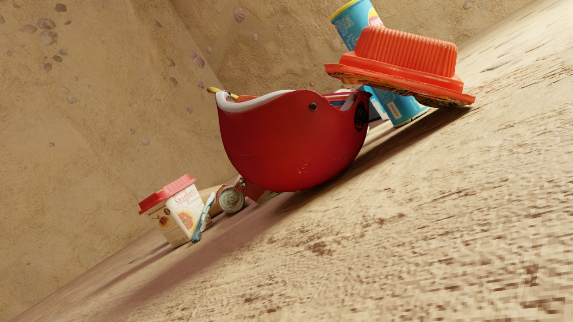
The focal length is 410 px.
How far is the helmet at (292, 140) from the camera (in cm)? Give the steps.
Edge pixels: (220, 136), (366, 136)
Real size parallel to the image plane ≈ 20.9 cm
Size in pixels = 366 - 220 = 146 px
Distance from the camera = focal length × real size / size in pixels = 410 × 20.9 / 146 = 58.7 cm
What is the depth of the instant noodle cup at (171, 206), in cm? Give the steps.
Edge pixels: (139, 213), (196, 179)
Real size parallel to the image plane ≈ 14.4 cm
Size in pixels = √((196 - 139)² + (213 - 179)²) = 66 px
Distance from the camera = focal length × real size / size in pixels = 410 × 14.4 / 66 = 89.5 cm
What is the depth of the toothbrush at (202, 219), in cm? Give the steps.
Edge pixels: (215, 193), (194, 243)
Real size parallel to the image plane ≈ 11.3 cm
Size in pixels = √((215 - 194)² + (243 - 193)²) = 54 px
Distance from the camera = focal length × real size / size in pixels = 410 × 11.3 / 54 = 85.8 cm
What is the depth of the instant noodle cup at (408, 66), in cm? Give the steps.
Edge pixels: (323, 64), (474, 101)
Real size parallel to the image plane ≈ 20.7 cm
Size in pixels = √((474 - 323)² + (101 - 64)²) = 155 px
Distance from the camera = focal length × real size / size in pixels = 410 × 20.7 / 155 = 54.8 cm
